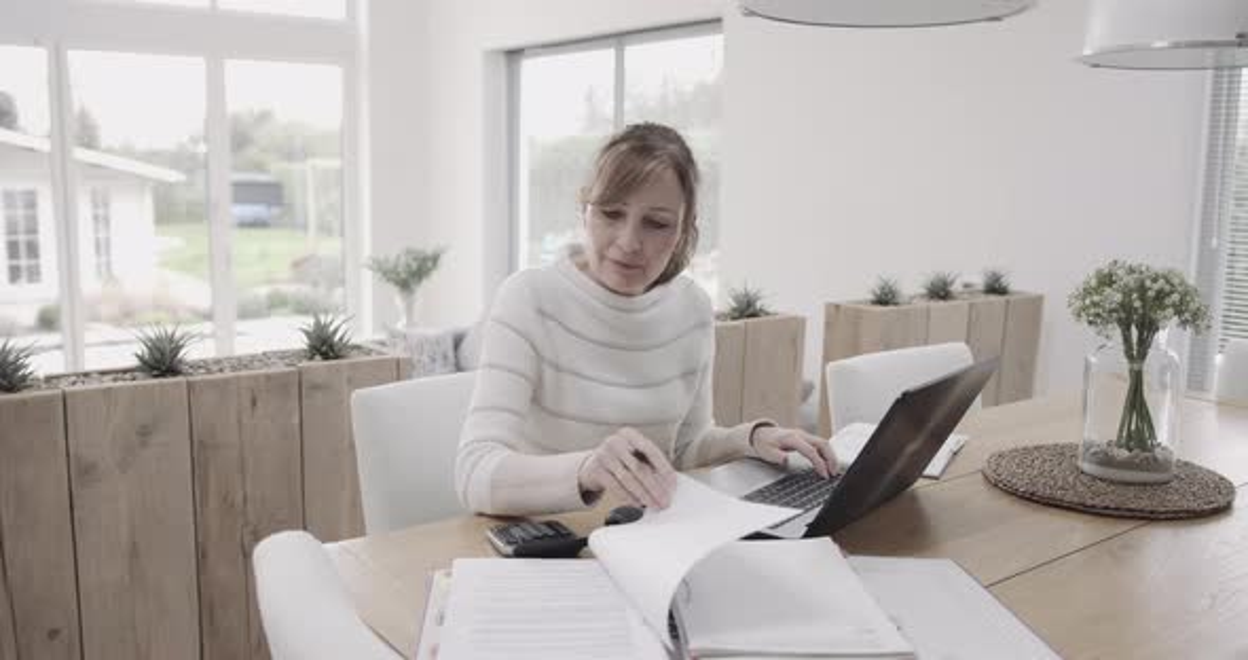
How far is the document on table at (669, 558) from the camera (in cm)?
86.2
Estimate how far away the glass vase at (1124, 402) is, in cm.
142.5
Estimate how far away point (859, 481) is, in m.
1.178
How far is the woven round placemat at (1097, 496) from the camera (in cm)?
137.9
